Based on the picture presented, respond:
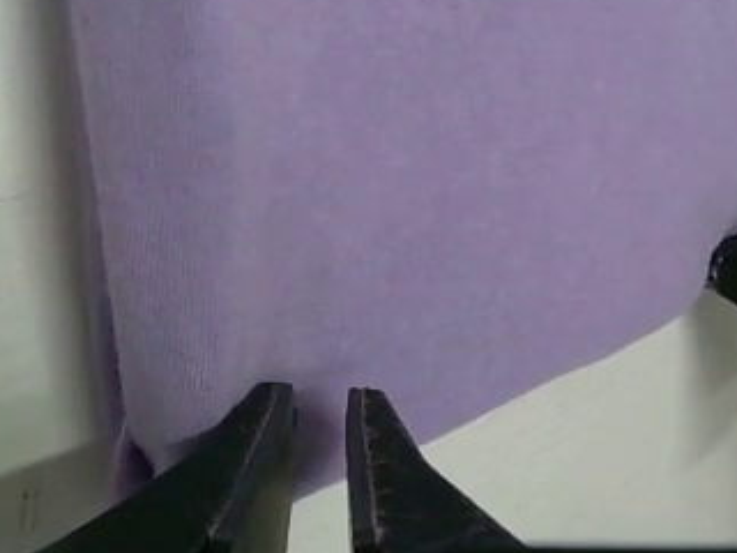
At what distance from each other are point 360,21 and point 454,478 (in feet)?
0.335

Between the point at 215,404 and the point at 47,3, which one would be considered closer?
the point at 47,3

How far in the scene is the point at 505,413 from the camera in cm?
21.2

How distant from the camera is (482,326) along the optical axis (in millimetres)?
198

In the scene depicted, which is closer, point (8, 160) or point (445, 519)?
point (445, 519)

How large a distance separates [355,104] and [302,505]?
0.073m

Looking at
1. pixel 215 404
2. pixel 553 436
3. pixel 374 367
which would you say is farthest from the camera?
pixel 553 436

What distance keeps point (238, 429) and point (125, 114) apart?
0.045 meters

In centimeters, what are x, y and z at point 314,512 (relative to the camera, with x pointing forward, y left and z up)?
(16.7, 1.0, -4.4)

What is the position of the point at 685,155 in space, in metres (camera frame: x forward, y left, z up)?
(0.255, -0.088, 0.034)

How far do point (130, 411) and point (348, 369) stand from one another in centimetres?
4.9

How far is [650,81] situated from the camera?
232 millimetres

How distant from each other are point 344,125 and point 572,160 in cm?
7.8

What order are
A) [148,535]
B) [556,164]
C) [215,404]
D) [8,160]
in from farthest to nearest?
[556,164] → [215,404] → [8,160] → [148,535]

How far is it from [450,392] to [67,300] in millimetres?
95

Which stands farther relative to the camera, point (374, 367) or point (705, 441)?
point (705, 441)

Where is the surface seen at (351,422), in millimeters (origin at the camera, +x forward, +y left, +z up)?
(127, 2, -21)

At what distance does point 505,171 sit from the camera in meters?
0.192

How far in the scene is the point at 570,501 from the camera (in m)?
0.246

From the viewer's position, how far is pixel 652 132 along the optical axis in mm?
239

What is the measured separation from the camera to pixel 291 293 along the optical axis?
152mm

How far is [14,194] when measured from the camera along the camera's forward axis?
0.370 feet

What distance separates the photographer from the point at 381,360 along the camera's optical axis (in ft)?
0.569
